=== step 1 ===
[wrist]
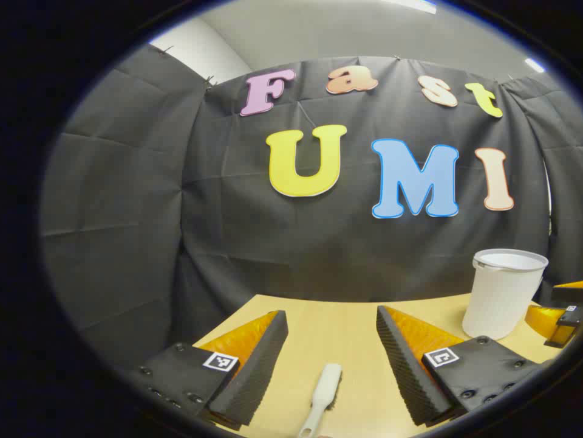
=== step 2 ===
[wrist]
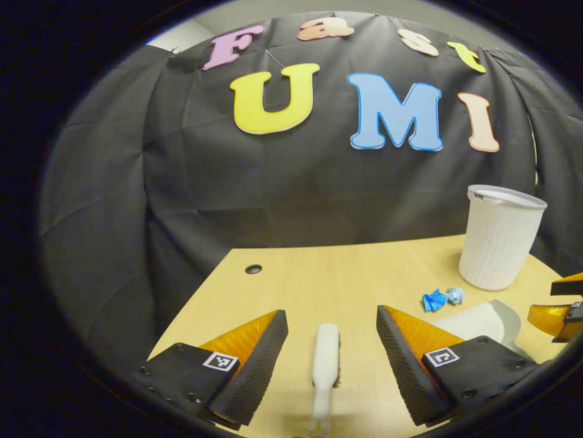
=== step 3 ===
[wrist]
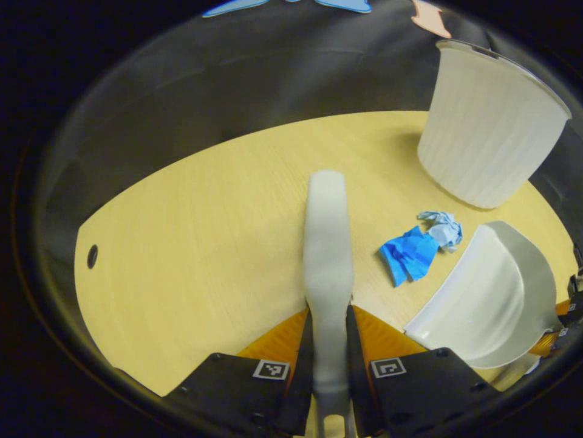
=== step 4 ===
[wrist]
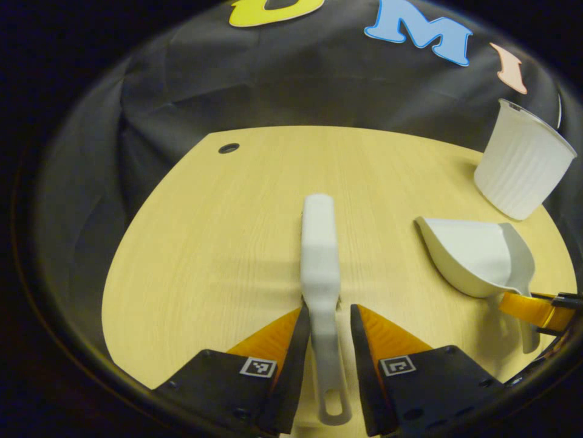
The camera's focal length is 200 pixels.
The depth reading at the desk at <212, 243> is twenty-six centimetres.
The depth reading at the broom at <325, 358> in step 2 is twenty-one centimetres.
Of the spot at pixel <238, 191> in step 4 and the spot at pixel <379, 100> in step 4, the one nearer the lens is the spot at pixel <238, 191> in step 4.
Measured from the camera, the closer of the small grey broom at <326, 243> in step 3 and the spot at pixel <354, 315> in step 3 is the spot at pixel <354, 315> in step 3.
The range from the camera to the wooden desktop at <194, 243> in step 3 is twenty-two centimetres.
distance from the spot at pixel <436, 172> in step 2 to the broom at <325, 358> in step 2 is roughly eighty-one centimetres
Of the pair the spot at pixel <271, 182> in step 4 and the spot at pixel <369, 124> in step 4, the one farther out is the spot at pixel <369, 124> in step 4.
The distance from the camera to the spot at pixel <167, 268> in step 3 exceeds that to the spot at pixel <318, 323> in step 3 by nine centimetres.
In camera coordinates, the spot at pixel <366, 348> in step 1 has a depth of thirty-eight centimetres.
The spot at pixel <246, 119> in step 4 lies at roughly fifty centimetres from the camera.
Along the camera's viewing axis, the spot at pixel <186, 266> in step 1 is ninety-two centimetres out.
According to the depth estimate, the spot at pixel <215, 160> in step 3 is thirty-three centimetres from the camera.
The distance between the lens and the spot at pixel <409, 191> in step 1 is sixty-seven centimetres.
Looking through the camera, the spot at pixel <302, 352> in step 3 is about eight centimetres away.
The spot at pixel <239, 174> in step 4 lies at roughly thirty-seven centimetres from the camera.
